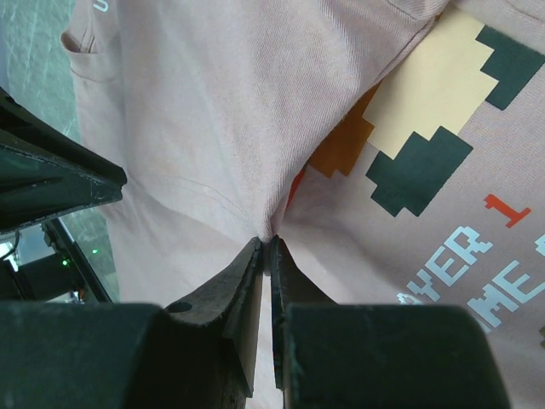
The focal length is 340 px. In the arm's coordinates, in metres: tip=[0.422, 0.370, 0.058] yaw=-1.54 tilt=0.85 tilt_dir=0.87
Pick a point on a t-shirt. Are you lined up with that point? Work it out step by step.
T-shirt: pixel (216, 98)
Where the gripper would land if lowered vertically: (313, 220)
Offset right in the picture ≈ -0.044 m
Offset up in the picture ≈ 0.060 m
Picture right, in the arm's axes = (cos(yaw), sin(yaw)) = (cos(-1.54), sin(-1.54)) = (0.031, -1.000)
Picture up, in the arm's axes = (-sin(yaw), cos(yaw)) = (1.000, 0.031)
Move = offset right * picture right + offset up * picture up = -0.044 * (0.031, -1.000) + 0.060 * (1.000, 0.031) = (0.059, 0.046) m
New position = tip + move = (0.422, 0.370) + (0.059, 0.046) = (0.481, 0.416) m
Length of the move = sqrt(0.059^2 + 0.046^2) = 0.075 m
Lined up (within 0.02 m)? 0.075 >= 0.02, so no
